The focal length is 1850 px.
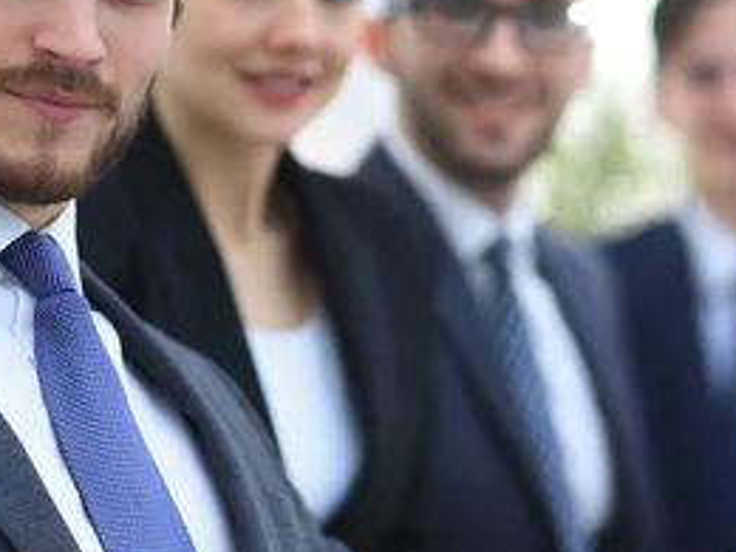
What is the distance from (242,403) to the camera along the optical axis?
1.92 m

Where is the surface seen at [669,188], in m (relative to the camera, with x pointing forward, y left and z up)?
(11.20, -1.84, 0.54)

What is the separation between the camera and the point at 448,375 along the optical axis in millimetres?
2632

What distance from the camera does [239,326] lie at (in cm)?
220

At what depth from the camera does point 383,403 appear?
2321 millimetres

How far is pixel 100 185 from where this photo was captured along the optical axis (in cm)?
227

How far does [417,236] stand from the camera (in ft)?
8.49

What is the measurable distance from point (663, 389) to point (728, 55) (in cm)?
71

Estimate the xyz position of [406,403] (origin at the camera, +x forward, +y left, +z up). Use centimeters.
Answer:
(237, -5, -16)

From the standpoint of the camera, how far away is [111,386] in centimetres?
161

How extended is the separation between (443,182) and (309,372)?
646mm

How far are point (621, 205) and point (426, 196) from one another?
8.32m

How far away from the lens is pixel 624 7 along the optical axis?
8.81 metres

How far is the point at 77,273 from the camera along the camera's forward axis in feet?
5.64

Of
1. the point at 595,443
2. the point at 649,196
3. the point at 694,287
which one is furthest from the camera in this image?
the point at 649,196

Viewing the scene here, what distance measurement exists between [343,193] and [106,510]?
1070 millimetres

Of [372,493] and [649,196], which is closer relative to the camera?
[372,493]

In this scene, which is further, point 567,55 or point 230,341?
point 567,55

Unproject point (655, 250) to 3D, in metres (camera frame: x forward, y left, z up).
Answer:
(3.44, -0.54, 0.05)

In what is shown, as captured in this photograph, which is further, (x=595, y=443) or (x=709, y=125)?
(x=709, y=125)

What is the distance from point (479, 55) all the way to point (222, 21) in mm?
652

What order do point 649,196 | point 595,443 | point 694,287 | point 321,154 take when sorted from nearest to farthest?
point 595,443 → point 694,287 → point 321,154 → point 649,196

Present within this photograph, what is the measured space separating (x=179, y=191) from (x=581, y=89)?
102 centimetres
